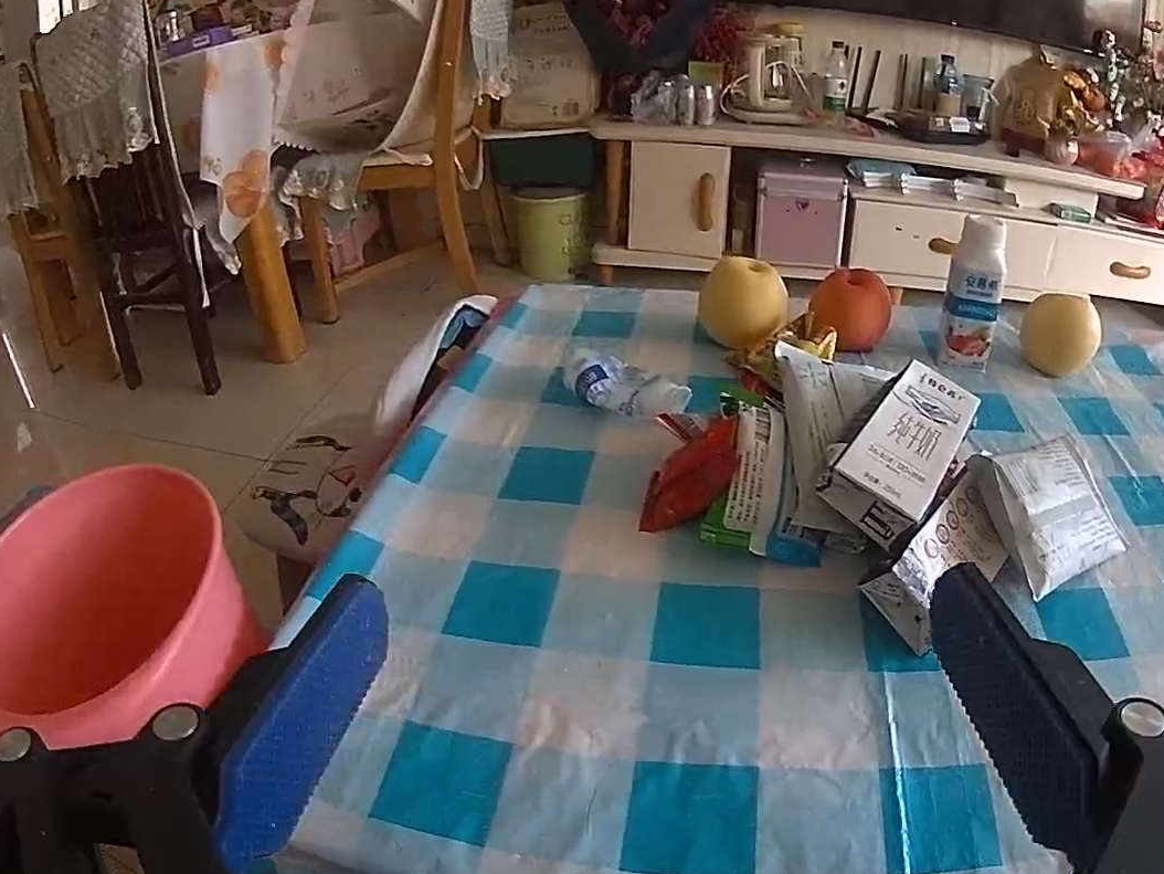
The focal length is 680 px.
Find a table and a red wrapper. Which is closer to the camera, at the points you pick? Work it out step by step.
Table: pixel (723, 705), depth ~ 29.8 cm
Red wrapper: pixel (692, 471), depth ~ 39.7 cm
Depths: 29.8 < 39.7
Closer: table
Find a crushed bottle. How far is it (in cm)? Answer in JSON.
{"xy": [624, 385], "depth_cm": 51.2}
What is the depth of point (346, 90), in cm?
136.8
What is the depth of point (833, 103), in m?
1.643
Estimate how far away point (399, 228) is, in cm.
206.0
